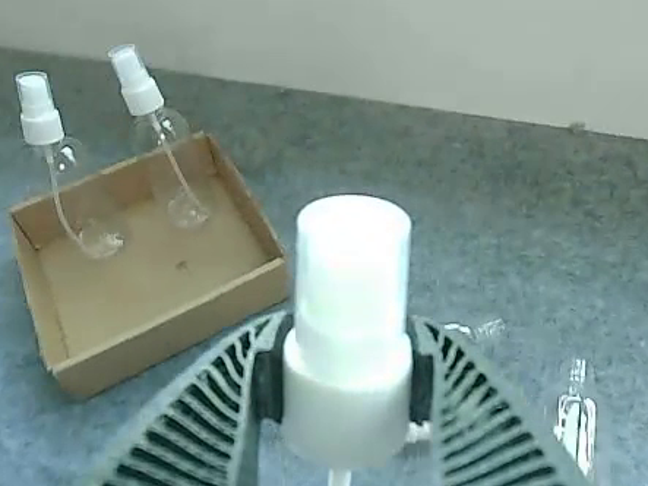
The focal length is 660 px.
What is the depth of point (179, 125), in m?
0.453
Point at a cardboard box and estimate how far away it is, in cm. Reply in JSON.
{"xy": [114, 315], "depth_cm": 45.5}
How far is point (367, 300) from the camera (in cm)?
11.1
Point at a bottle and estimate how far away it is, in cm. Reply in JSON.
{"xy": [179, 173], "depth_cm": 46.2}
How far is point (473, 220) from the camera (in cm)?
49.5
